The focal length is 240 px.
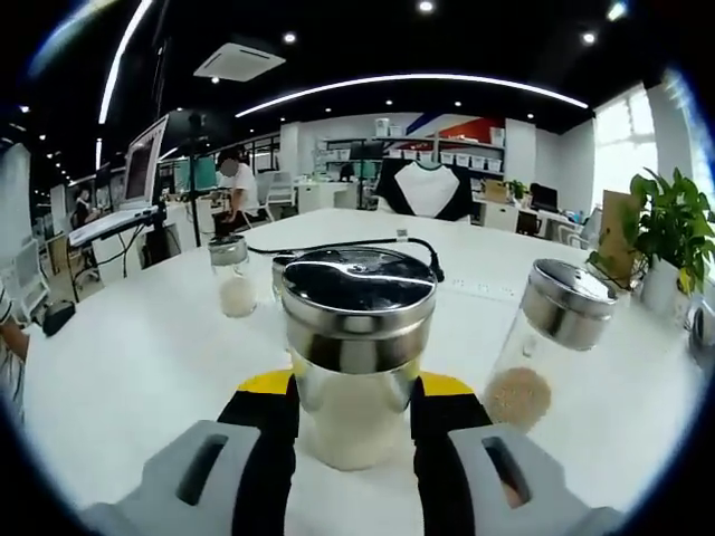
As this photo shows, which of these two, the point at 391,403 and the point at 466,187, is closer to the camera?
the point at 391,403

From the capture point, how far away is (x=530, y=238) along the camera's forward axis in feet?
2.319

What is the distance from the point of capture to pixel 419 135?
173.51 inches

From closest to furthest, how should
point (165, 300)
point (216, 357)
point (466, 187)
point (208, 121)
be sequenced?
point (216, 357)
point (165, 300)
point (466, 187)
point (208, 121)

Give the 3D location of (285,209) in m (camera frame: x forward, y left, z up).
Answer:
(3.634, 1.134, 0.944)

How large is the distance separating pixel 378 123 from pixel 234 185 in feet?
12.230

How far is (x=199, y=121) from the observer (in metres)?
1.230

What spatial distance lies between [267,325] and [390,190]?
3.157ft

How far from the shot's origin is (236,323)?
0.237 m

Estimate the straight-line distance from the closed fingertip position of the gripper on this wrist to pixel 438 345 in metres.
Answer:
0.113

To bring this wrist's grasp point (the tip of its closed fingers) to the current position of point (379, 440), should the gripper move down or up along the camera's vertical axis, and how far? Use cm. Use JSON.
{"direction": "down", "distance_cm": 2.7}

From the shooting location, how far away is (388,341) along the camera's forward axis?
2.55 inches

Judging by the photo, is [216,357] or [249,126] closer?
[216,357]

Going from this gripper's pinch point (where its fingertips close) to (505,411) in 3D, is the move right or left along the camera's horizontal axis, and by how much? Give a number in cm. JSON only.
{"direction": "right", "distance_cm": 7.4}

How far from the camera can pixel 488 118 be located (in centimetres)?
356.0

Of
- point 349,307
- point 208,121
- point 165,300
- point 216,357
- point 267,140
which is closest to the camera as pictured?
point 349,307

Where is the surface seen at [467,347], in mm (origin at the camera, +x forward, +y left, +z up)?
(207, -112, -80)

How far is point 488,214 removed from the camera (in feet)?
7.054

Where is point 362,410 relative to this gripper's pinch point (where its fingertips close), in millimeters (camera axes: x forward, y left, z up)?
(-53, 9, 3)

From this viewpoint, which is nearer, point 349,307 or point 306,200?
point 349,307

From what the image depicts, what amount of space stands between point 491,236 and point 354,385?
0.761 metres

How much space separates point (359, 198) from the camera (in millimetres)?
4088

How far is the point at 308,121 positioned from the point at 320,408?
6564mm

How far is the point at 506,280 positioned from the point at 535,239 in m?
0.556

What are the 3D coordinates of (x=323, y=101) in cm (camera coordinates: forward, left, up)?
(438.2, 72.9, 381.2)

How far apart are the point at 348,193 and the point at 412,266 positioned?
3950 mm

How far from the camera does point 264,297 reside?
0.969 feet
